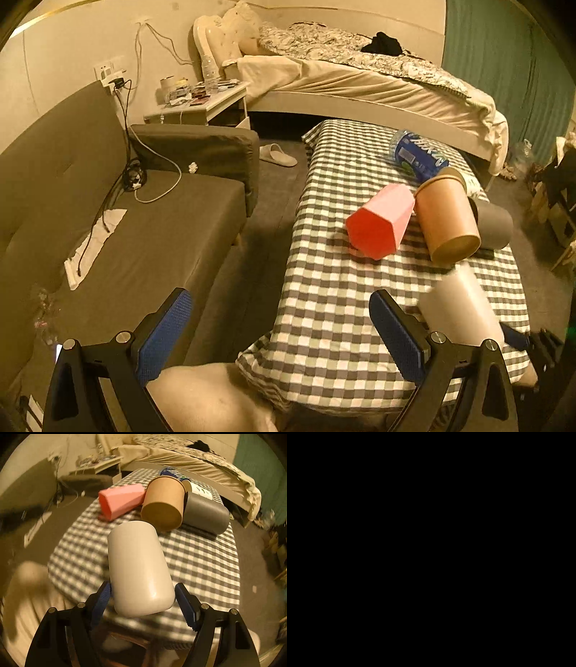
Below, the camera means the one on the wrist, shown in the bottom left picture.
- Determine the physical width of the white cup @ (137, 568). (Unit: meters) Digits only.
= 0.062
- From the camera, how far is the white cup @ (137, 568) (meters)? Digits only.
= 0.101
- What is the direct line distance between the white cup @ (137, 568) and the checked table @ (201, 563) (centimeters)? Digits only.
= 13.1
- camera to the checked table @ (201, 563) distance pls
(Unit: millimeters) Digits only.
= 177
